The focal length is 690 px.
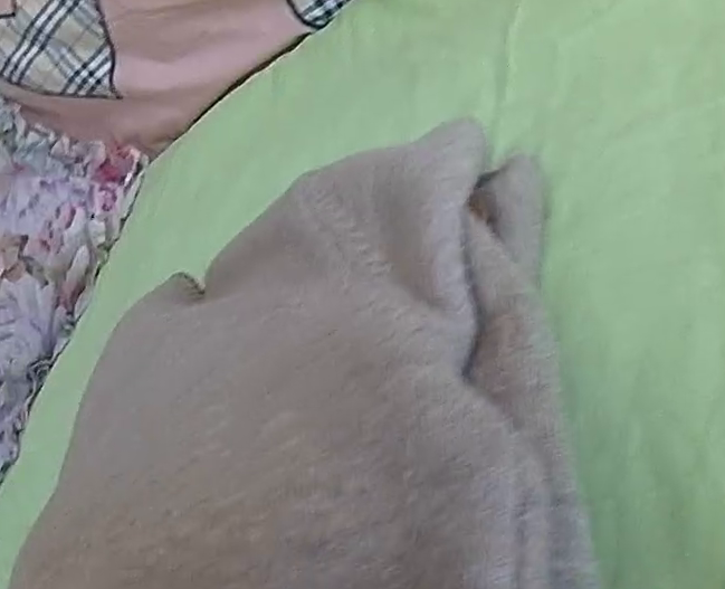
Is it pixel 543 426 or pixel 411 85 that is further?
pixel 411 85

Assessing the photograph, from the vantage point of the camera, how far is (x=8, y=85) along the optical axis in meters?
0.70

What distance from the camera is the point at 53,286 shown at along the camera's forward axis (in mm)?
675

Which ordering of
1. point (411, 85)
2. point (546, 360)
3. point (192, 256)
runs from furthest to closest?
1. point (192, 256)
2. point (411, 85)
3. point (546, 360)

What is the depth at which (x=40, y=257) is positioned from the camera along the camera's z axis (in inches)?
26.50

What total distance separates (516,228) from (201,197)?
1.140 feet

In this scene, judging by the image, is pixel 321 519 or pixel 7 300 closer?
pixel 321 519

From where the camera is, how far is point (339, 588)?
0.479 feet

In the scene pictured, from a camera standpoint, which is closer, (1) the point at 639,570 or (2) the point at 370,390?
(1) the point at 639,570

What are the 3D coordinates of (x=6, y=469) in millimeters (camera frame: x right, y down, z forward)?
(-350, 151, 590)

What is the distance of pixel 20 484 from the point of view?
53.1 centimetres

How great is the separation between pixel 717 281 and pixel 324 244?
0.426 feet

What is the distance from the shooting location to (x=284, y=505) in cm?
16.9

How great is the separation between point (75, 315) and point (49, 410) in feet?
0.43

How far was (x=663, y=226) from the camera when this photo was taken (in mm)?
217

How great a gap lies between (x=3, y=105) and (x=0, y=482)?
16.93 inches

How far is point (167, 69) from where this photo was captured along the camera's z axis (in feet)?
2.06

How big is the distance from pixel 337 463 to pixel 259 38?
511mm

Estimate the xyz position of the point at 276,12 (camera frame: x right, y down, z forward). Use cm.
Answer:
(-7.6, -25.1, 56.8)

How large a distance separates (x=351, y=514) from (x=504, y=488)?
0.129 ft

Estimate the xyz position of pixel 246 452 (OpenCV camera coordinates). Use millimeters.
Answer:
(-33, 44, 189)

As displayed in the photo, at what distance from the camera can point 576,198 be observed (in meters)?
0.25

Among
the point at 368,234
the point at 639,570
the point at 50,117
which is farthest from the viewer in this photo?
the point at 50,117
